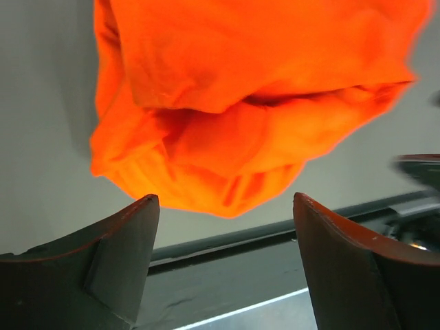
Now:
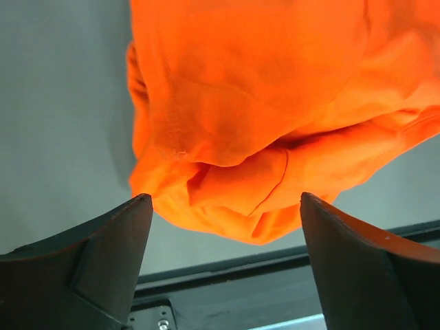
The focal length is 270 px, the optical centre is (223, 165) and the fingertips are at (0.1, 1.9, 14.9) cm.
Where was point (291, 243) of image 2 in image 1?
[256, 221]
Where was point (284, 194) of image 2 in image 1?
[262, 155]
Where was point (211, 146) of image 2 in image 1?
[193, 89]
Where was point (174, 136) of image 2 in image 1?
[153, 76]
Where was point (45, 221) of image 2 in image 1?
out of view
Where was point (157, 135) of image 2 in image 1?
[132, 75]
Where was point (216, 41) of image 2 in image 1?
out of view
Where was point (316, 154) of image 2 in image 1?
[291, 115]
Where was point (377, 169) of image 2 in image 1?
[337, 141]
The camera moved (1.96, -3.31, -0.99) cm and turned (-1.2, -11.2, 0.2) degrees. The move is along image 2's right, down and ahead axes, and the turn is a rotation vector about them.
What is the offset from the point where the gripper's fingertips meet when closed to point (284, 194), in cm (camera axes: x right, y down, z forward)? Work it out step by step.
Same point in image 1: (262, 155)
Lens distortion: small
Without the rotation = (262, 155) rotated by (1.2, 11.2, -0.2) degrees = (318, 148)
Disparity in y = 148 - 194 = -46 px
Pixels from centre = 148 - 165 = -17 px
Depth = (focal length · move down - pixels from centre · move ahead) / disparity = (270 · (-3.31) - (-17) · (-0.99)) / (-46) = (-893.7 - 16.83) / (-46) = -910.53 / (-46) = 19.8 cm
Right of the camera = (x - centre x) · depth / focal length = (284 - 223) · 19.8 / 270 = 4.5 cm
Down from the camera = (y - centre y) · depth / focal length = (194 - 165) · 19.8 / 270 = 2.1 cm
From the fingertips = (right, down, depth) - fingertips = (4.5, 2.1, 19.8) - (0.1, 1.9, 14.9) = (4.4, 0.2, 4.9) cm
If I closed now, would that point be between the fingertips? no
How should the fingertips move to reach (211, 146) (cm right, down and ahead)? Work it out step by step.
Same point in image 1: (193, 89)
Lens distortion: small
Without the rotation = (193, 89) rotated by (1.2, 11.2, -0.2) degrees = (246, 83)
Disparity in y = 83 - 146 = -63 px
Pixels from centre = 83 - 165 = -82 px
Depth = (focal length · move down - pixels from centre · move ahead) / disparity = (270 · (-3.31) - (-82) · (-0.99)) / (-63) = (-893.7 - 81.18) / (-63) = -974.88 / (-63) = 15.5 cm
Right of the camera = (x - centre x) · depth / focal length = (211 - 223) · 15.5 / 270 = -0.7 cm
Down from the camera = (y - centre y) · depth / focal length = (146 - 165) · 15.5 / 270 = -1.1 cm
From the fingertips = (right, down, depth) - fingertips = (-0.7, -1.1, 15.5) - (0.1, 1.9, 14.9) = (-0.8, -3.0, 0.6) cm
If I closed now, would that point be between the fingertips? no
